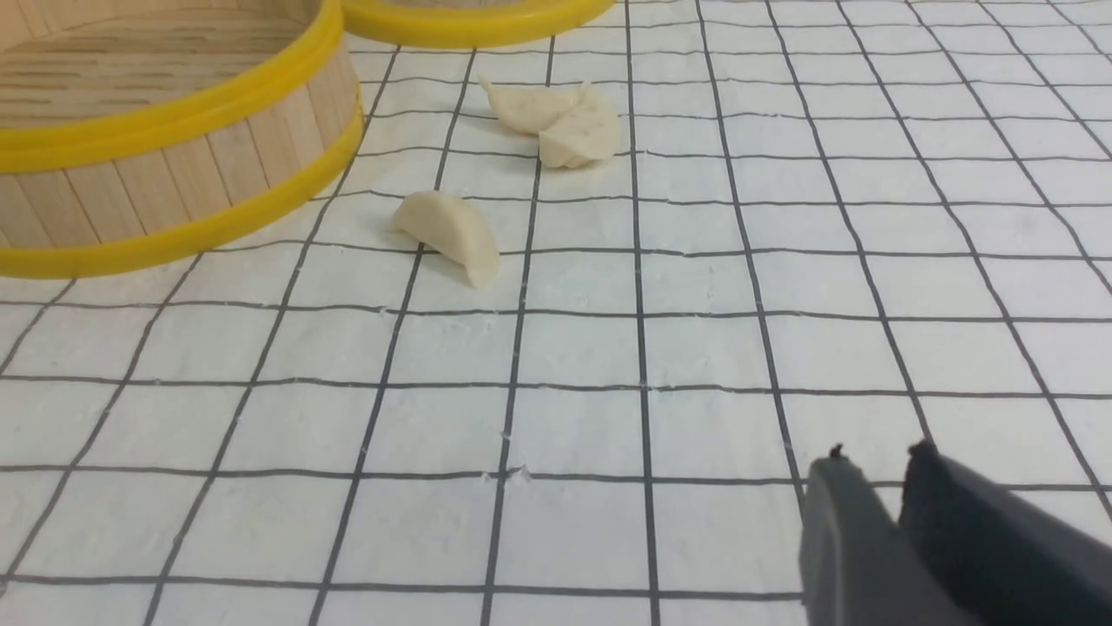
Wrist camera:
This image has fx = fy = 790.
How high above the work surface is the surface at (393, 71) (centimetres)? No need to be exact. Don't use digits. zero centimetres
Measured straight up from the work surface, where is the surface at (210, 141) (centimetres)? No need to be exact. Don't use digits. five centimetres
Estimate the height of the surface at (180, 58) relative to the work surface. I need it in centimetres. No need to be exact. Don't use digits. three centimetres
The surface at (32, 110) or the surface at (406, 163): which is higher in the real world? the surface at (32, 110)
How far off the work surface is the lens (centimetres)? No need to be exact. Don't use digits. twenty-two centimetres
